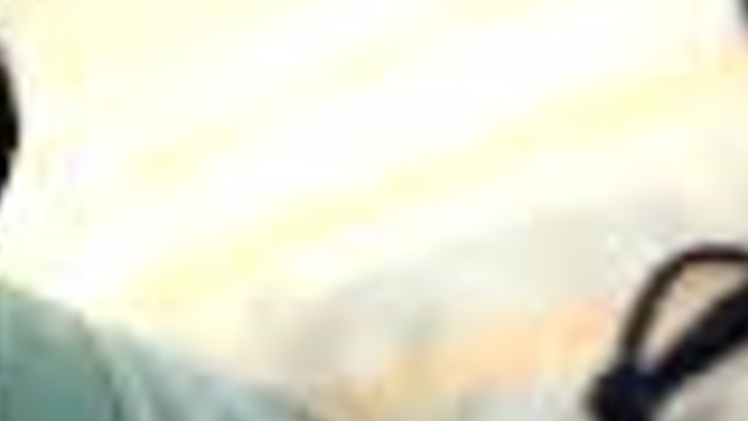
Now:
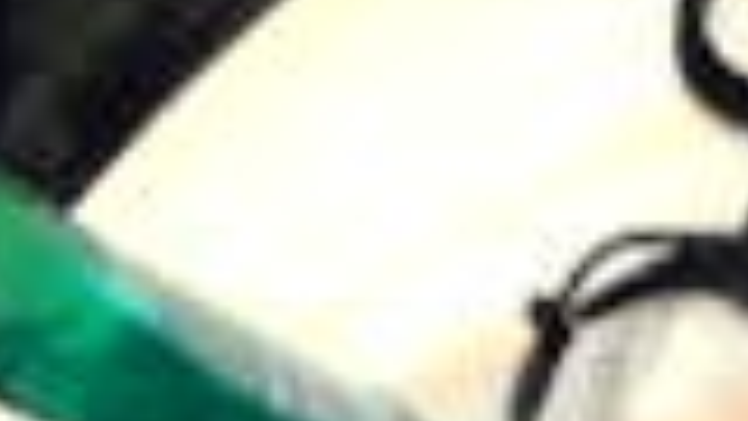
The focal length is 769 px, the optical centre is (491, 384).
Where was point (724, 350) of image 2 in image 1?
out of view
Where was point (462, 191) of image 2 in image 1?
[424, 120]
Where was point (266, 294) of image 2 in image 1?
[142, 220]
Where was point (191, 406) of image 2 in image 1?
out of view
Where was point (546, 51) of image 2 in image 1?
out of view
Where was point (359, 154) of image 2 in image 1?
[279, 44]
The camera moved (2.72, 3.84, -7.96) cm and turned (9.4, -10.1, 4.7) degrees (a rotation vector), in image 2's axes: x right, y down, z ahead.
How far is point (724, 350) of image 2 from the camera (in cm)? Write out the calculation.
Match in image 1: out of view, so can't triangulate
Depth by eye ≈ 22.0 cm
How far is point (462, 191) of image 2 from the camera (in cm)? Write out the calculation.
Match in image 1: (424, 120)
Lens distortion: too large to triangulate
Depth by eye ≈ 31.6 cm
